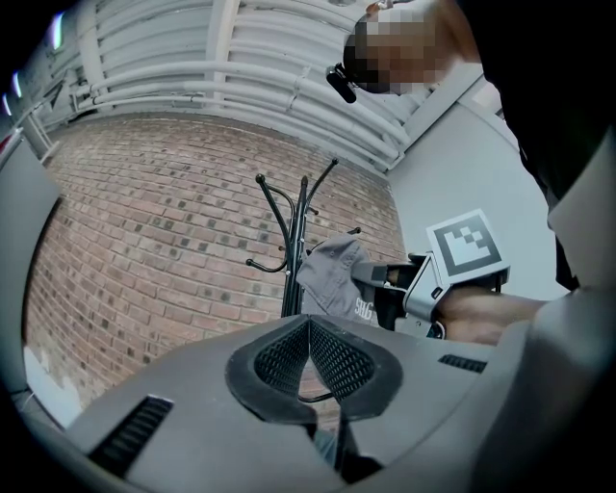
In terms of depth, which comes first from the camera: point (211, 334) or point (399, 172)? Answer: Point (211, 334)
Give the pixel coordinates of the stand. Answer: (294, 242)
